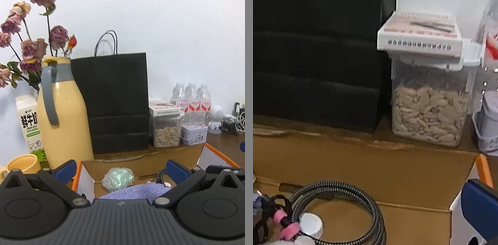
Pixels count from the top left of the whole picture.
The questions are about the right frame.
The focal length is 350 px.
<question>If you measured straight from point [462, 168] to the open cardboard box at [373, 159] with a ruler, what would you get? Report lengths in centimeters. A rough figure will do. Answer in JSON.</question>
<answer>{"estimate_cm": 8}</answer>
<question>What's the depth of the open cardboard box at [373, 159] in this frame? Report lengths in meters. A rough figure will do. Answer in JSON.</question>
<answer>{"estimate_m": 0.31}</answer>
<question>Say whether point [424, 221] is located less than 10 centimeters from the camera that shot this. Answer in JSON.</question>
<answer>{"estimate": false}</answer>
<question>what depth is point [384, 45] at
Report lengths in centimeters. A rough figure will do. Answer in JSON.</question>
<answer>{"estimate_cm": 38}</answer>
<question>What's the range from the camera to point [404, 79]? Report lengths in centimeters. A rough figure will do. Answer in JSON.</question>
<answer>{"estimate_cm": 43}</answer>
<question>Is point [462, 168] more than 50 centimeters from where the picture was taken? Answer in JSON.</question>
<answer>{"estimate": false}</answer>
